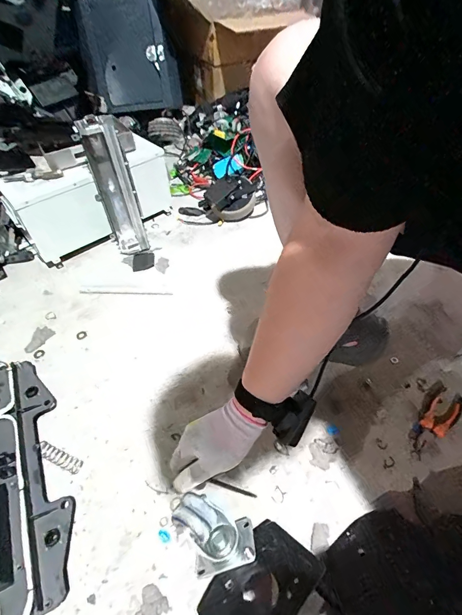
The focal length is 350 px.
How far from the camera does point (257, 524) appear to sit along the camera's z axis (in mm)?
567

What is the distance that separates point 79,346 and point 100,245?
13.66 inches

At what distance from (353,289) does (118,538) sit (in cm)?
53.7

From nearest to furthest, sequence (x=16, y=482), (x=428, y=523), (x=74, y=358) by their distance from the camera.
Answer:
(x=428, y=523) → (x=16, y=482) → (x=74, y=358)

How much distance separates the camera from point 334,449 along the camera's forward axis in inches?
25.08

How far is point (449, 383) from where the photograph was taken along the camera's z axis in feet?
2.300

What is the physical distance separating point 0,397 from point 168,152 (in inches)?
41.00

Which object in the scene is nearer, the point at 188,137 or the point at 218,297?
the point at 218,297

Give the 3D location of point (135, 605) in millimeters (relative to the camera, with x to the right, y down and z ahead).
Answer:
(-139, 434, 509)

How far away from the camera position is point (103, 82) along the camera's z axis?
1312mm

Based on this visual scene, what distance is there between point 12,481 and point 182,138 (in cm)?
127.4

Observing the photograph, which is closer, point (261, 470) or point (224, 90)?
point (261, 470)

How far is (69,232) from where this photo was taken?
0.987m

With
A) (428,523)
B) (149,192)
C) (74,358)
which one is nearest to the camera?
(428,523)

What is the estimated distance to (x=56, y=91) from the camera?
1.104m

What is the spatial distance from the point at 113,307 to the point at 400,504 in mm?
732

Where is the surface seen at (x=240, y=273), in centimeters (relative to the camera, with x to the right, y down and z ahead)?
(2.6, -9.4, 96.9)

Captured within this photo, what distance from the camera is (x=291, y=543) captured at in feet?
1.655

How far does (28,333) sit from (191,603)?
25.37 inches

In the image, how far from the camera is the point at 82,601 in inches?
20.19

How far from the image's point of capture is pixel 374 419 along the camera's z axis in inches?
26.66

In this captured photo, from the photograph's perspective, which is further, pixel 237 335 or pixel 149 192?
pixel 149 192

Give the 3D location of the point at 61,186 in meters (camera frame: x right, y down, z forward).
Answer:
(-0.418, -0.299, 0.861)
